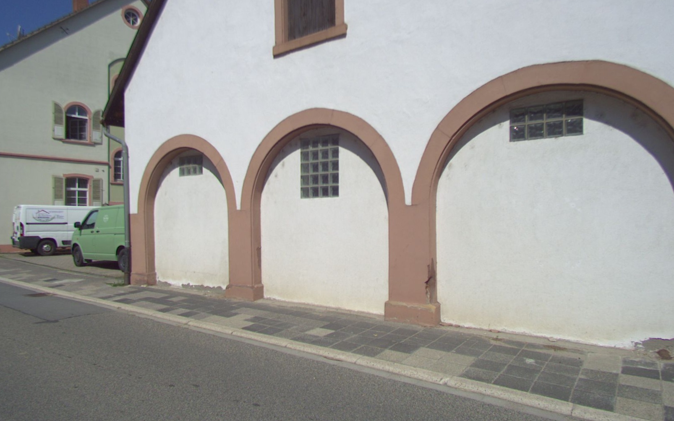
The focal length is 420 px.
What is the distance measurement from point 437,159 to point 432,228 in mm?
921

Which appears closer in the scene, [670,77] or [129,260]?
[670,77]

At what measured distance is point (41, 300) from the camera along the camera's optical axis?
8.13 meters

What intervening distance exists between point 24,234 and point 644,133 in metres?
20.7

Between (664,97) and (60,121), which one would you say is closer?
(664,97)

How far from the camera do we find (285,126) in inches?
281

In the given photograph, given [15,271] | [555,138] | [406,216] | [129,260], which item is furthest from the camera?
[15,271]

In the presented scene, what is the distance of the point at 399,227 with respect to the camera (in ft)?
19.9

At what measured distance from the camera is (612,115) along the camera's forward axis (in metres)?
4.91

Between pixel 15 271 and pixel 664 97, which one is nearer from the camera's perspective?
pixel 664 97

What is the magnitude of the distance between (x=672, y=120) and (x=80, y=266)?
1489 centimetres

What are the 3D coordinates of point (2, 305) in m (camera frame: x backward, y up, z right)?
(-7.43, -1.71, -6.19)

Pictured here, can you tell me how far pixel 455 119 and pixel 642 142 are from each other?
6.62ft

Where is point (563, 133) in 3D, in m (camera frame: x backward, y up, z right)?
(-5.22, 0.90, 2.72)

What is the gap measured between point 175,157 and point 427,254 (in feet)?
19.9

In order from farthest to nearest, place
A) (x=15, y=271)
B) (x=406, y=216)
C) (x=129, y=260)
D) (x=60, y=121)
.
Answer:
(x=60, y=121) → (x=15, y=271) → (x=129, y=260) → (x=406, y=216)

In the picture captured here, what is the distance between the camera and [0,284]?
10377 millimetres

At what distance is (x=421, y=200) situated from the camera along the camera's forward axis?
5.88 metres

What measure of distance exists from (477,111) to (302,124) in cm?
281

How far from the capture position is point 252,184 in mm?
7570

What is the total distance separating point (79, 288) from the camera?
9.29m

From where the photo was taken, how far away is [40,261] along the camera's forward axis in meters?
15.5

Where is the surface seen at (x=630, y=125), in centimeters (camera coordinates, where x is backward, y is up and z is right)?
(-485, 92, 326)
